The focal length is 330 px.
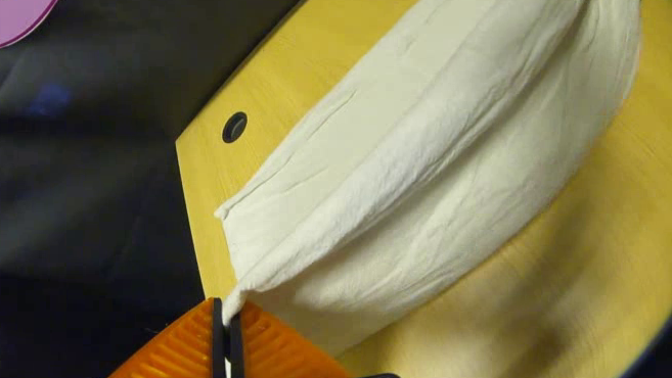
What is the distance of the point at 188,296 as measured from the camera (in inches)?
29.43

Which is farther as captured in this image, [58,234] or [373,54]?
[58,234]

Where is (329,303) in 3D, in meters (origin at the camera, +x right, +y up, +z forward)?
(0.000, -0.071, 0.171)

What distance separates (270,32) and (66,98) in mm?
357

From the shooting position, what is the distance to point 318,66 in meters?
0.398

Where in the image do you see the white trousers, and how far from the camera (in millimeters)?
(445,136), 138 millimeters

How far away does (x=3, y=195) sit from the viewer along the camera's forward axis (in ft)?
1.089

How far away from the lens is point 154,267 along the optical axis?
631mm

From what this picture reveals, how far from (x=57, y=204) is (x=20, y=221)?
0.288ft

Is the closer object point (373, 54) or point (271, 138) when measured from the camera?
point (373, 54)

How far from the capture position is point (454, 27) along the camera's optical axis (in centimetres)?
27.5

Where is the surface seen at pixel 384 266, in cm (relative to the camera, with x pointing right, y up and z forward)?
(2.8, -4.7, 17.6)

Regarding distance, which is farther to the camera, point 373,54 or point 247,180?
point 247,180

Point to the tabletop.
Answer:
(597,278)

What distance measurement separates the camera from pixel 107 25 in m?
0.309

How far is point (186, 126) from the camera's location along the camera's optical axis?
1.735ft

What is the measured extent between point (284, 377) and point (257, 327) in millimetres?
32

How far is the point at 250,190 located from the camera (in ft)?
1.214

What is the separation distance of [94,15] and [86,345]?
0.692 meters
